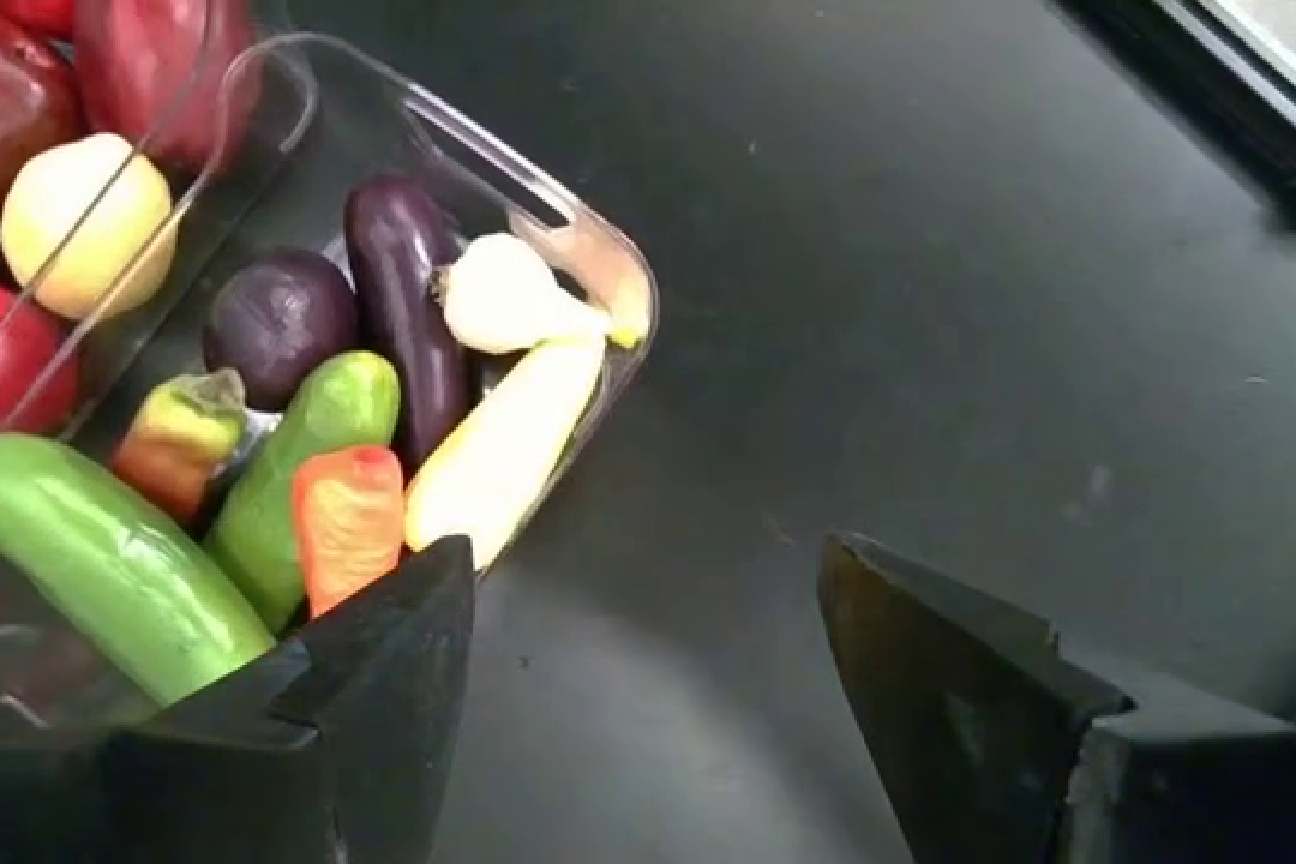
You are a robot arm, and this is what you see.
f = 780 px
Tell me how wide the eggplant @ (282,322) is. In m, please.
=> 0.056m.
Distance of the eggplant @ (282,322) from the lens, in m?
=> 0.294m.
